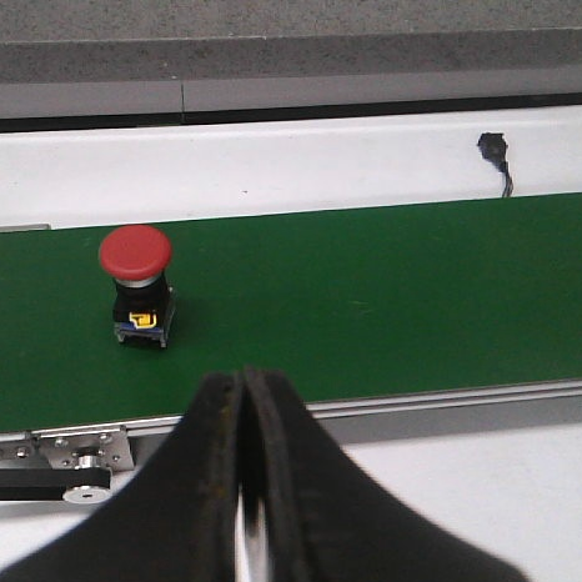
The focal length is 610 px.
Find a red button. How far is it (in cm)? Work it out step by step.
Location: (134, 255)
Edges: (100, 252), (171, 252)
Size in pixels = 171 - 100 = 71 px
Actual size ≈ 3.7 cm
Distance from the camera = focal length * actual size / size in pixels = 610 * 3.7 / 71 = 31.8 cm
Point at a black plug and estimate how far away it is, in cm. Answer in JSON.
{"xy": [492, 144], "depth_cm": 57.5}
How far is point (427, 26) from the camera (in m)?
0.533
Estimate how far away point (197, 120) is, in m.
0.602
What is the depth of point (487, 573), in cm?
5.9
